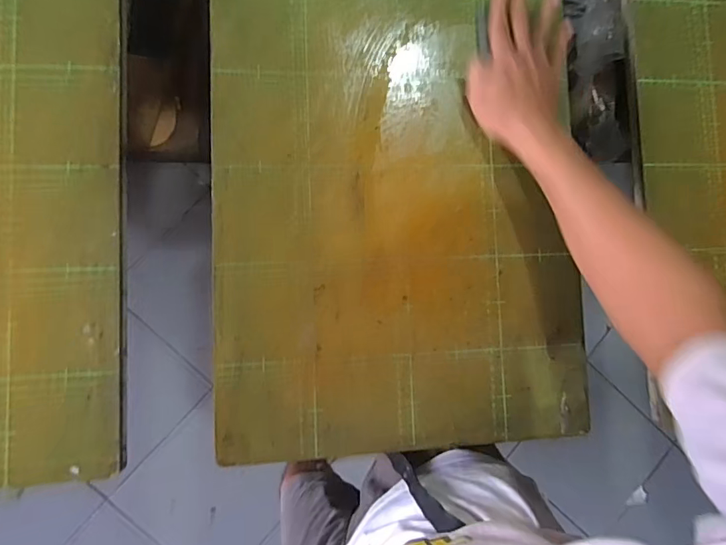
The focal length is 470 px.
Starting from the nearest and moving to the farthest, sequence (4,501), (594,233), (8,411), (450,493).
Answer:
(594,233) < (8,411) < (450,493) < (4,501)

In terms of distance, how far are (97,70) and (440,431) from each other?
51.3 cm

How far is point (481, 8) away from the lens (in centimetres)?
51.2

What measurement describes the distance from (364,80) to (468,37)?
0.13 meters

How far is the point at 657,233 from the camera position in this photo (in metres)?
0.38

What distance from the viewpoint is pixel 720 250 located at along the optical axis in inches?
20.12

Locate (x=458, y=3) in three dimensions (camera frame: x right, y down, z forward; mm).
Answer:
(110, -306, 513)

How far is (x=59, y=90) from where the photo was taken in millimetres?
479

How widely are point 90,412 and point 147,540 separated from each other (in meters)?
1.11

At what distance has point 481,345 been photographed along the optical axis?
20.01 inches

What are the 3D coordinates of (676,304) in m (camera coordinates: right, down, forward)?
(0.259, 0.026, 0.373)

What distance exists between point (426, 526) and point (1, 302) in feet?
1.57

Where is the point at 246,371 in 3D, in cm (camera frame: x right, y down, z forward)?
(-11.6, 9.9, 48.6)

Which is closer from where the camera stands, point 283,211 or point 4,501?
point 283,211

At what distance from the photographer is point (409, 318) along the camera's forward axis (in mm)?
503

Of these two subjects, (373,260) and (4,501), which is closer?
(373,260)

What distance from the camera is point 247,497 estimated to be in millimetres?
1355

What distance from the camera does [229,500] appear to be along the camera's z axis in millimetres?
1358

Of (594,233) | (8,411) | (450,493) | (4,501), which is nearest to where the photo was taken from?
(594,233)

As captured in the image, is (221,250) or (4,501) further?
(4,501)

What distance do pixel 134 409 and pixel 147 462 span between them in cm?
15.4

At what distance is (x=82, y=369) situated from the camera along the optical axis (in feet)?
1.57

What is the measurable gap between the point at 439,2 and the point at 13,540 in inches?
65.46
